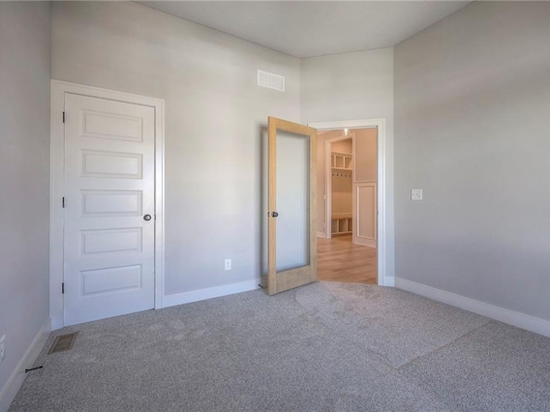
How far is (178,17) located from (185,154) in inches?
56.1

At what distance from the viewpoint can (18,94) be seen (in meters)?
1.64

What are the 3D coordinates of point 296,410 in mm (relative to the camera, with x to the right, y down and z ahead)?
(112, 1049, 1348)

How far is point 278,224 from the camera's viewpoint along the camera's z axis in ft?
11.1

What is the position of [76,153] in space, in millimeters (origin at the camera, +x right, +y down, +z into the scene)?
(-1735, -463, 2326)

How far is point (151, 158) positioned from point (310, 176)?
6.09 ft

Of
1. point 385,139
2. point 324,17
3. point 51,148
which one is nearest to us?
point 51,148

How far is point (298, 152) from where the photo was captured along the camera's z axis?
11.6ft

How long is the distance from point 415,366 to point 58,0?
3.96m

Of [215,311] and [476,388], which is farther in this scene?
[215,311]

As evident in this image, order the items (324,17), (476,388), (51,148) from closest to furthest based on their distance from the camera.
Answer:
(476,388)
(51,148)
(324,17)

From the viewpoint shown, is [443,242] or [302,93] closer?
[443,242]

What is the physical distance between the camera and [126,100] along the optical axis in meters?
2.50

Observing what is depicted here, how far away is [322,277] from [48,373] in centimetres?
293

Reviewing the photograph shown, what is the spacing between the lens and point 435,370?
64.6 inches

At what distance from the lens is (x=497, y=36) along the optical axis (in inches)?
92.1

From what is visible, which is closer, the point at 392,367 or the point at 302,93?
the point at 392,367

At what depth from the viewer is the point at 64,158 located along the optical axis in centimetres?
228

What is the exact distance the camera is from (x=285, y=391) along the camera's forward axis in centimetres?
149

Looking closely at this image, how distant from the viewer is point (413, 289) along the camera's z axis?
10.1 feet

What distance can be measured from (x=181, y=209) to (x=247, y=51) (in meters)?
2.04

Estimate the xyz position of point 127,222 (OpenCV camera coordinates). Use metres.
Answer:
(-1.41, 0.16, 2.53)

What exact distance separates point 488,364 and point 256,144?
2.86m
